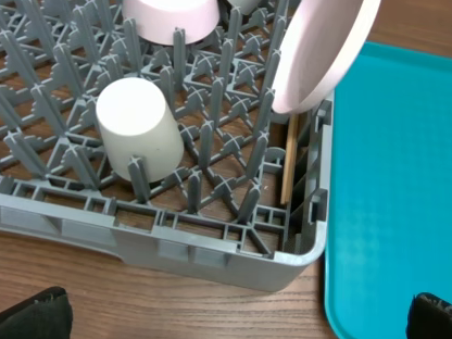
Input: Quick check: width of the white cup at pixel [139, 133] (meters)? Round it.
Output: 0.06 meters
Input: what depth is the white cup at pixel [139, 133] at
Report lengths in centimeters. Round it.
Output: 28 centimeters
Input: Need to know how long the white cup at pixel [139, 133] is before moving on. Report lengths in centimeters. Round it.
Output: 10 centimeters
